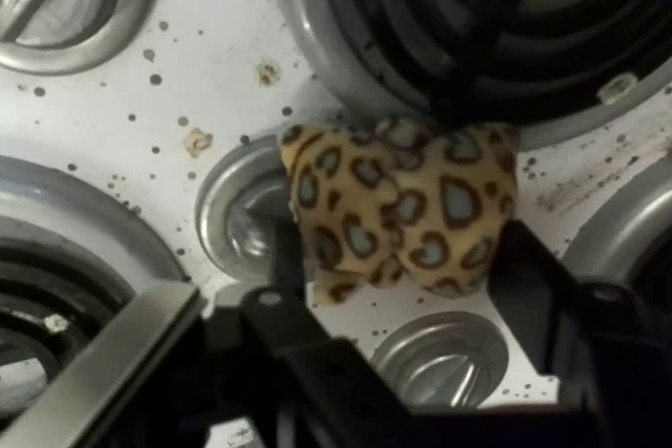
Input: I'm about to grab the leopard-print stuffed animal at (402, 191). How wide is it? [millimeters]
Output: 54
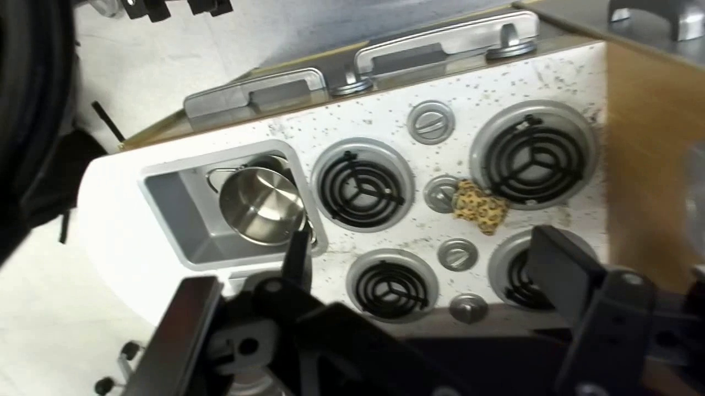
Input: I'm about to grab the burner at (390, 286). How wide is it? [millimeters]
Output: 106
